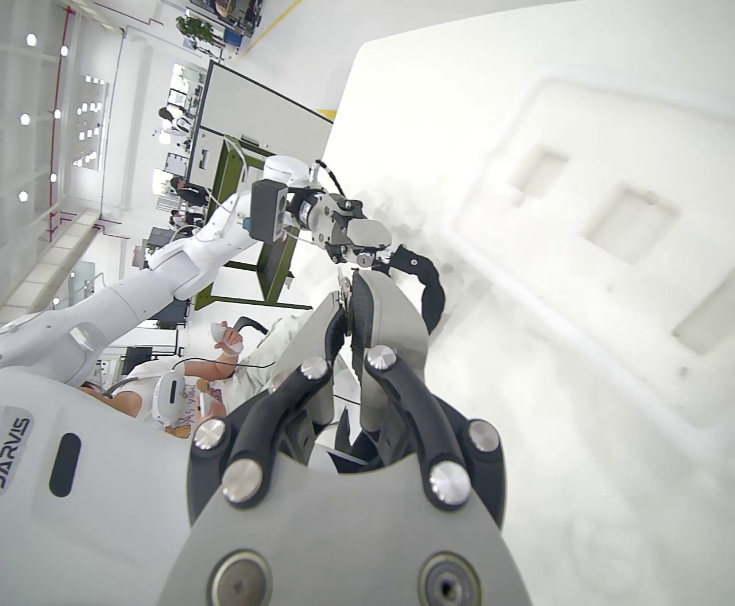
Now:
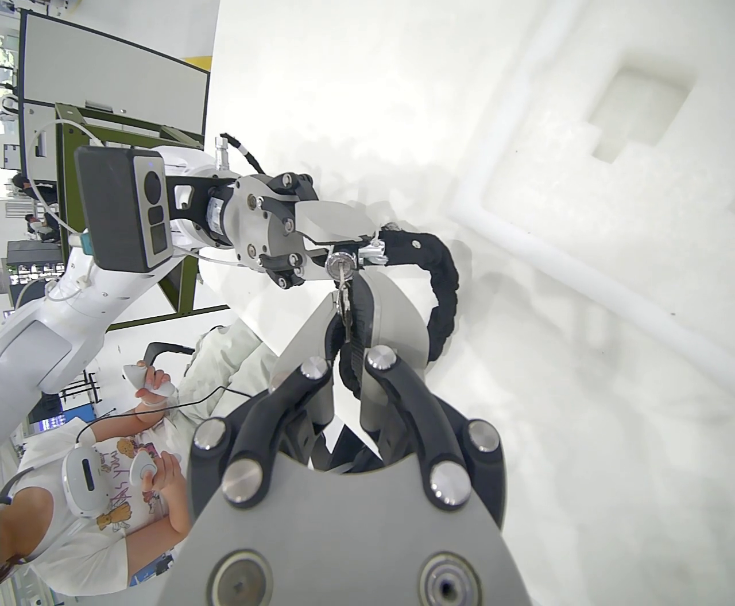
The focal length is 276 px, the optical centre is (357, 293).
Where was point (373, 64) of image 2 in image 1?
[421, 141]
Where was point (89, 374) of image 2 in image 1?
[182, 345]
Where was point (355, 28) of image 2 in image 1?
[415, 118]
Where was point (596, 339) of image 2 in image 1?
[519, 325]
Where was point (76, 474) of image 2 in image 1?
[165, 389]
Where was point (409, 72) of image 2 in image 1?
[439, 148]
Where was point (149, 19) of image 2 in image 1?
[298, 75]
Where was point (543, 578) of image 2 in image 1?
hidden
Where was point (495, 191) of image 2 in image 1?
[460, 220]
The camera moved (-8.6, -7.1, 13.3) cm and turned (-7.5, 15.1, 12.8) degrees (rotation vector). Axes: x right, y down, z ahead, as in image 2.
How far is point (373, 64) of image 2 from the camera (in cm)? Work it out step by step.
Same point in image 1: (421, 141)
Lens distortion: too large to triangulate
Depth by eye ≈ 26.3 cm
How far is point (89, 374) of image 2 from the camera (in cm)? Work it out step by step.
Same point in image 1: (182, 345)
Lens distortion: too large to triangulate
Depth by eye ≈ 432.2 cm
